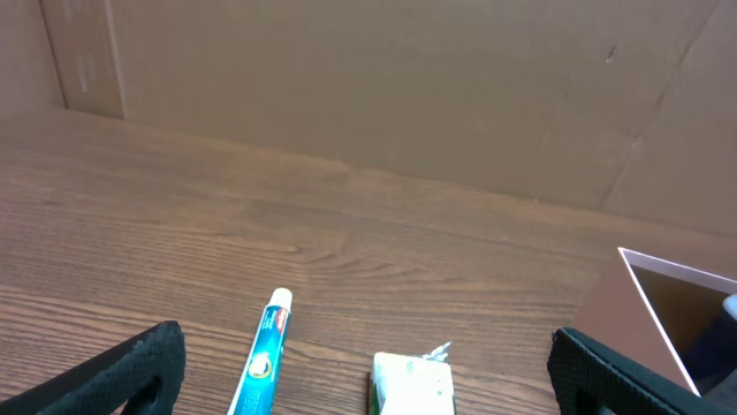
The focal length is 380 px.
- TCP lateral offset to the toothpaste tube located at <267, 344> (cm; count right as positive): -7.3
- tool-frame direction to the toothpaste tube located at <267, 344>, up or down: down
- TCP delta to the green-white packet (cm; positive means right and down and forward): (2.8, 14.3, 9.7)
